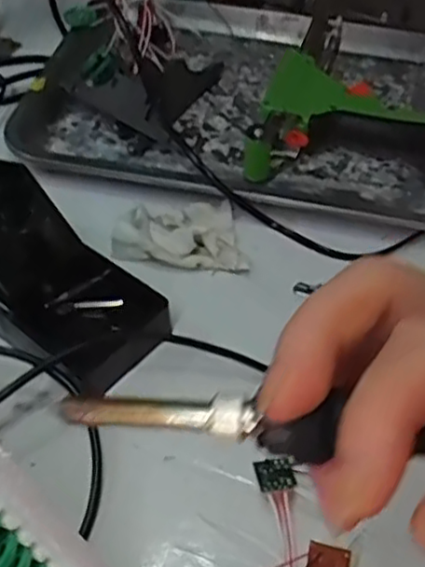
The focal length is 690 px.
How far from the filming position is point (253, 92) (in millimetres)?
583

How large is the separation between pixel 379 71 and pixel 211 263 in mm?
278

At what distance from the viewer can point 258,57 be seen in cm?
61.3

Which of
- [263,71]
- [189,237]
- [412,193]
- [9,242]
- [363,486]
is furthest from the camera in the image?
[263,71]

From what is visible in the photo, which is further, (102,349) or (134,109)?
(134,109)

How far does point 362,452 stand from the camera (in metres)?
0.148

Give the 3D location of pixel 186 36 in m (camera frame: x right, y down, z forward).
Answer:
(-0.022, -0.212, 0.613)

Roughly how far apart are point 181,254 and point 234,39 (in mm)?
267

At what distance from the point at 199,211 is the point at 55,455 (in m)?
0.203

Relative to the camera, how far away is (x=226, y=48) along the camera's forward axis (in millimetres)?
617

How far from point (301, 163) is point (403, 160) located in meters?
0.073

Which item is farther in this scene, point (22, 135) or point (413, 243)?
point (22, 135)

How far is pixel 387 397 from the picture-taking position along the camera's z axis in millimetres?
149

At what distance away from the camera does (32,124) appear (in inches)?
20.66

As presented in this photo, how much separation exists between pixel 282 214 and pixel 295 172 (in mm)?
55

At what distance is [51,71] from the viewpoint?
1.823 ft

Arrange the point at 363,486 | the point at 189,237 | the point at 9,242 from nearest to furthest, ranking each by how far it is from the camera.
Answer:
1. the point at 363,486
2. the point at 9,242
3. the point at 189,237

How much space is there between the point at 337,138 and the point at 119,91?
0.165 metres

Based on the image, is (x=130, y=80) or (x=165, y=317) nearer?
(x=165, y=317)

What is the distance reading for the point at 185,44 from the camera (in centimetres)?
61.5

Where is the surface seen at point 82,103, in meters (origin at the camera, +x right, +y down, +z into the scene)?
(-0.101, -0.139, 0.550)

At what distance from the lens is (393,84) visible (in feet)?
1.928

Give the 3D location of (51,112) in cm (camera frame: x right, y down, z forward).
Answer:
(-12.5, -13.2, 54.6)
